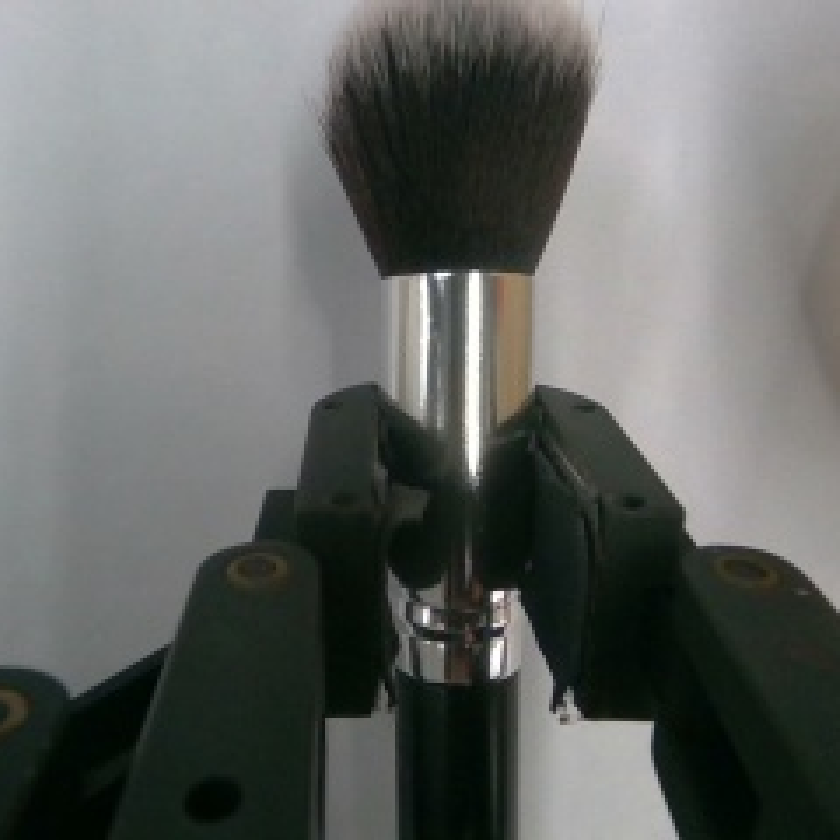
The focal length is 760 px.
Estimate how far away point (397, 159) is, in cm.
8.8
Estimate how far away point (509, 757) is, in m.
0.093
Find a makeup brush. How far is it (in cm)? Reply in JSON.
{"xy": [460, 78], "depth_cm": 8.5}
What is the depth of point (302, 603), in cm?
6.7
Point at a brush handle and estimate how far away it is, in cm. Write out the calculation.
Location: (453, 719)
Edges: (397, 756), (516, 756)
Size in the image = 516 - 397 = 119 px
Actual size: about 1.4 cm
Distance from the camera = focal length * actual size / size in the image = 760 * 1.4 / 119 = 8.9 cm
